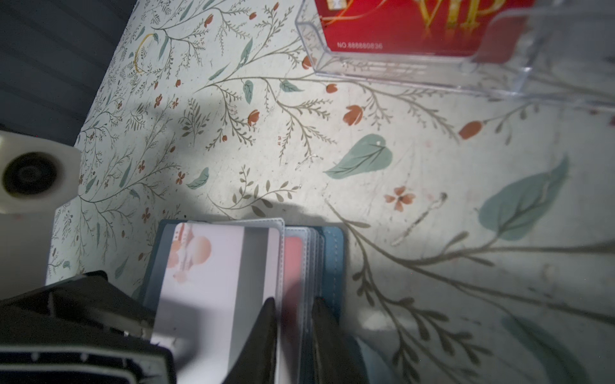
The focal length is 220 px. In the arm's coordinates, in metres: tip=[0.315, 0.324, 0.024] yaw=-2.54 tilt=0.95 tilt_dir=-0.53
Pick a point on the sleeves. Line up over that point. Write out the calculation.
Sleeves: at (311, 266)
Going straight down, the gripper lands at: (294, 310)
Gap right in the picture ≈ 0.008 m
Gap up in the picture ≈ 0.017 m
Picture right, in the arm's axes = (cos(yaw), sin(yaw)) = (cos(-2.54), sin(-2.54)) = (-0.824, -0.566)
Picture up, in the arm's axes = (-sin(yaw), cos(yaw)) = (0.566, -0.824)
Move = gap right × picture right + gap up × picture up = 0.008 × (-0.824, -0.566) + 0.017 × (0.566, -0.824) = (0.003, -0.019) m
New position = tip + move = (0.315, 0.324) + (0.003, -0.019) = (0.318, 0.305) m
Distance to move = √(0.003² + (-0.019)²) = 0.019 m
Lined up before moving (within 0.02 m)? 0.019 < 0.02, so yes
